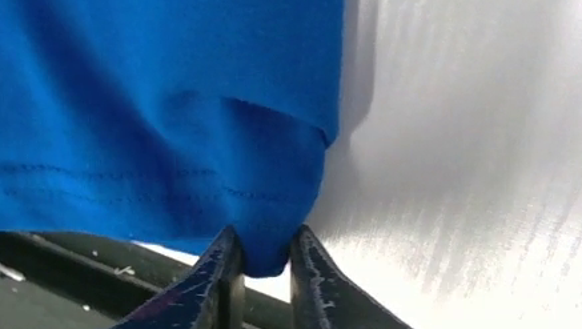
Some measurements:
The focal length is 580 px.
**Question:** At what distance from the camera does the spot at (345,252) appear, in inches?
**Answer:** Estimated at 5.9 inches.

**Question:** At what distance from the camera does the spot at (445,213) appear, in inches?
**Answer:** Estimated at 5.2 inches.

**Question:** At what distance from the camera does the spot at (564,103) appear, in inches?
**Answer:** Estimated at 4.3 inches.

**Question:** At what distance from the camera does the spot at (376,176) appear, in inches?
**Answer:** Estimated at 5.3 inches.

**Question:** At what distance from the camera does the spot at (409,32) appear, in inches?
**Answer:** Estimated at 4.4 inches.

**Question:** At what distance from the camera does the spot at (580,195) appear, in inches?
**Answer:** Estimated at 4.6 inches.

